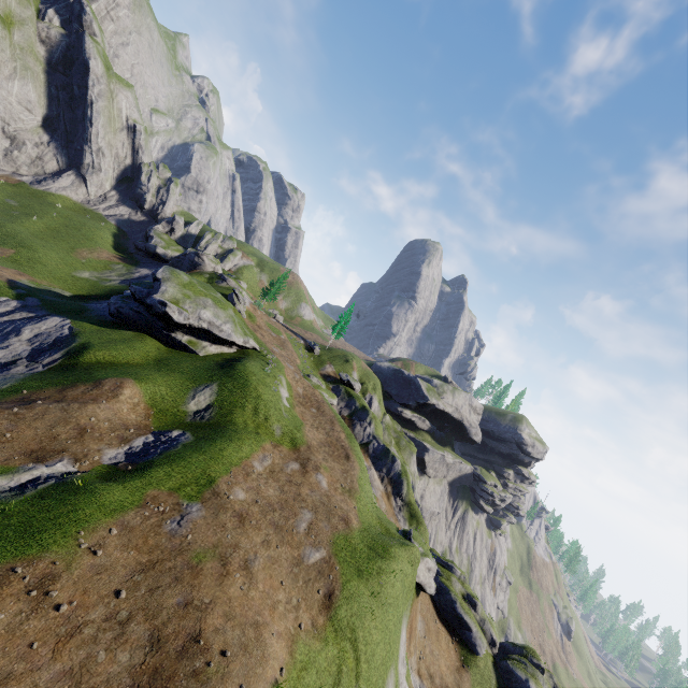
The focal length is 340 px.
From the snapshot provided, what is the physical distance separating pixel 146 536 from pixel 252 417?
1418 cm

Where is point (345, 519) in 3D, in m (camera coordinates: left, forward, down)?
(-0.12, 25.73, 13.15)

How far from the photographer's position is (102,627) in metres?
12.9

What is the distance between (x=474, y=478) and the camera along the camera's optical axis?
74.4 metres

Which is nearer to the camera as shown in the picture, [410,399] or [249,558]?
[249,558]

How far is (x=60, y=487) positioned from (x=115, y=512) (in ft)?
10.7

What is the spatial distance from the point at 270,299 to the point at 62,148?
4958cm

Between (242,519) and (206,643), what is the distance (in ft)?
23.0

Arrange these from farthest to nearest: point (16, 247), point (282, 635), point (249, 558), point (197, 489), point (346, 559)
point (16, 247)
point (346, 559)
point (197, 489)
point (249, 558)
point (282, 635)

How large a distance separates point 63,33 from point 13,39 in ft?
34.1

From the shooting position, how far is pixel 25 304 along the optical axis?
34875 mm

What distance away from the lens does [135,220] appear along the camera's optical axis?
231 ft

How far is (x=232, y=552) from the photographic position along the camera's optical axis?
60.0ft

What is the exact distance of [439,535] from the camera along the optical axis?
223 ft

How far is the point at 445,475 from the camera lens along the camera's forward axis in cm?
7112

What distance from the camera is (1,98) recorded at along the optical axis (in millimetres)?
59406

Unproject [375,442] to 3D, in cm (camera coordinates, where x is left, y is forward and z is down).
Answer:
(-436, 4734, 1354)

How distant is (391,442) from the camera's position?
56781mm

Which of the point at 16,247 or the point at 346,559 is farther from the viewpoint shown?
the point at 16,247

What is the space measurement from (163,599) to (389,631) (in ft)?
47.9

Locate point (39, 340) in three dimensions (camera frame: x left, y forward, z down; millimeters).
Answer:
(27118, 30609, -335)

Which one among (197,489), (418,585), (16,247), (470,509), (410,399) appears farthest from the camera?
(470,509)

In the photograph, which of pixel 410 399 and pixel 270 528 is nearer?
pixel 270 528
